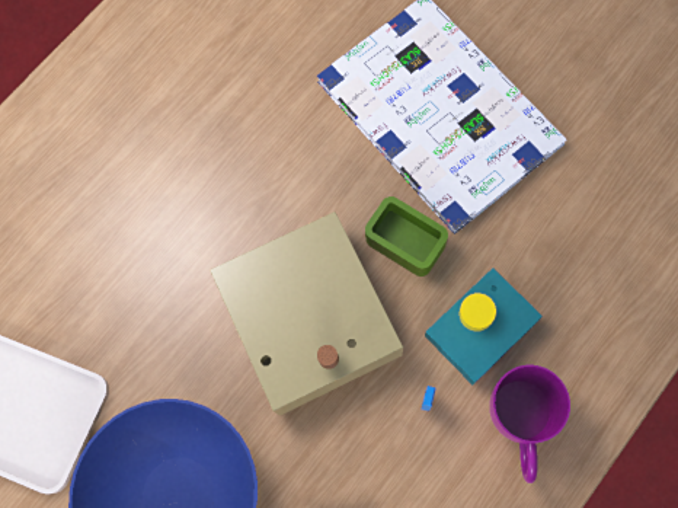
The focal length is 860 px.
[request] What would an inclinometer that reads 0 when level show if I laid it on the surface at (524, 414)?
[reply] around 0°
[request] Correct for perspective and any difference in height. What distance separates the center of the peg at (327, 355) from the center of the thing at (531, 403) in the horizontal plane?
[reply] around 20 centimetres
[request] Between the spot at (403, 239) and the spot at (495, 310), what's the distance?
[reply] around 13 centimetres
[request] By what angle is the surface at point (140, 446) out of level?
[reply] around 40°
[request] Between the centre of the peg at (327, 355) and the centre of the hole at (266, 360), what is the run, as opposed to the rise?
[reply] around 6 centimetres
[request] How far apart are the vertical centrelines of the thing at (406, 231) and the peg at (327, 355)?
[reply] around 16 centimetres
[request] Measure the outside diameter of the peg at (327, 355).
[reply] around 2 centimetres
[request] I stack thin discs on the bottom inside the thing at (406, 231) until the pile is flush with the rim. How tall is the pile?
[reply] around 3 centimetres
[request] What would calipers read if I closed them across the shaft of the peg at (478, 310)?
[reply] around 4 centimetres
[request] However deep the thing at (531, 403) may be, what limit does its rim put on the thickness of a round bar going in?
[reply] around 7 centimetres
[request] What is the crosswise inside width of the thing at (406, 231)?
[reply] around 4 centimetres
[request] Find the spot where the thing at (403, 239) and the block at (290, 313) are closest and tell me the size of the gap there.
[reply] around 2 centimetres
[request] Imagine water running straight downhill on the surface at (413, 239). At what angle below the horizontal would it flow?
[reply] around 0°
